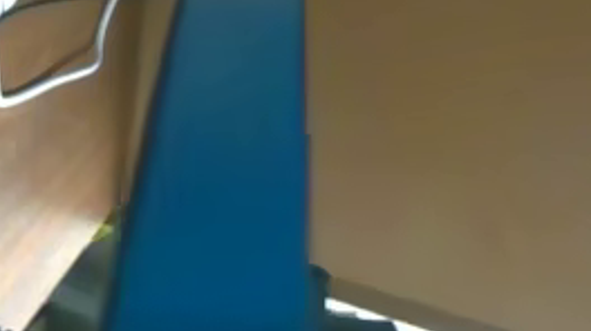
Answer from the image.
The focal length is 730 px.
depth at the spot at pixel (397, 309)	1015 mm
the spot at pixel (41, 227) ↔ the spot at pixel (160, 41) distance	293 mm
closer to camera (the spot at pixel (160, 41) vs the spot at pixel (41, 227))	the spot at pixel (41, 227)
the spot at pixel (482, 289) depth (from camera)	978 mm
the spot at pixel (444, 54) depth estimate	839 mm
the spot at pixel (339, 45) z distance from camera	865 mm
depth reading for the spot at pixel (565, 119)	840 mm
